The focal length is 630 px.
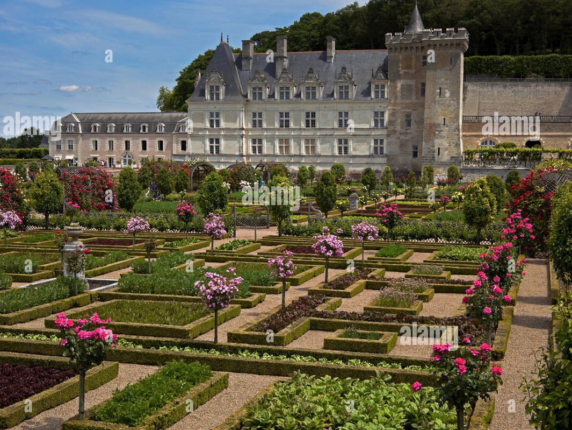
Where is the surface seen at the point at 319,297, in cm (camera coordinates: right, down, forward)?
(86, 215, 1636)

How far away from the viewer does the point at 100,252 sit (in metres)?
23.0

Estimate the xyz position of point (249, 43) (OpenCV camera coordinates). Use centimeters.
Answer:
(-345, -1616, 5958)

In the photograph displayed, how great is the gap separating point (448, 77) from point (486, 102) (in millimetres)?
10606

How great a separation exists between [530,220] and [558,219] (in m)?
6.96

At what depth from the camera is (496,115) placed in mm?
60043

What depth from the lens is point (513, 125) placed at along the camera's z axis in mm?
60546

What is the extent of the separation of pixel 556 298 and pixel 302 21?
2751 inches

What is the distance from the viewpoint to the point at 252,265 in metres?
20.5

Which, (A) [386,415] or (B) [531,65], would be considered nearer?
(A) [386,415]

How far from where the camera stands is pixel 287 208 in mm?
27374

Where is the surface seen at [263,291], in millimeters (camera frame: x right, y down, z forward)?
(-602, 2095, 17156)

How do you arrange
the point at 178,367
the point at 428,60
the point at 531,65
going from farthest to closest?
1. the point at 531,65
2. the point at 428,60
3. the point at 178,367

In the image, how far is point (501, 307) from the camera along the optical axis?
40.2ft

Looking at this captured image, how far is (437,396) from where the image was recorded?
7.70 metres

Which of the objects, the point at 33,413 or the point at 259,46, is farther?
the point at 259,46

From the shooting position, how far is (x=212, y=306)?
12364mm

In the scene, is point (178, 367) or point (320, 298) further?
point (320, 298)

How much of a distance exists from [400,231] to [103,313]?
50.7 feet

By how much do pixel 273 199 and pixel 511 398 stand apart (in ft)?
59.4

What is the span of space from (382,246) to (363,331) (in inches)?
476

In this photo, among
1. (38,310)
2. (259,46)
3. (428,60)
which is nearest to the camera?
(38,310)

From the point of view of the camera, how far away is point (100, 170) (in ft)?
113
